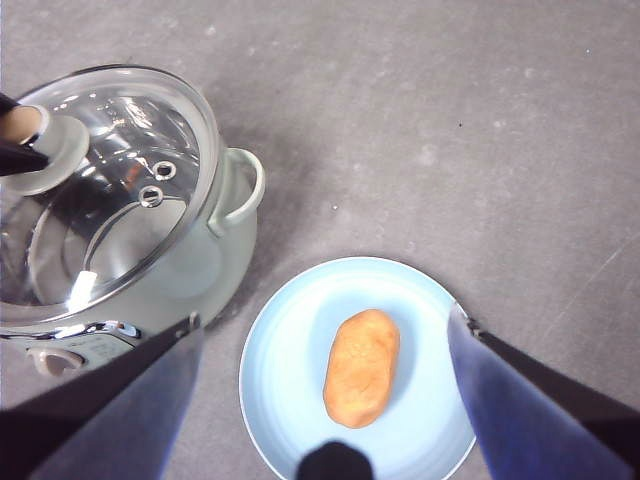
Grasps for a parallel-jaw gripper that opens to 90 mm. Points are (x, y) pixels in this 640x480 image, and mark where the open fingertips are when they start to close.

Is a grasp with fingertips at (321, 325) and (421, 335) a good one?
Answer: Yes

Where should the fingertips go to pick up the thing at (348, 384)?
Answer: [[319, 359], [408, 378]]

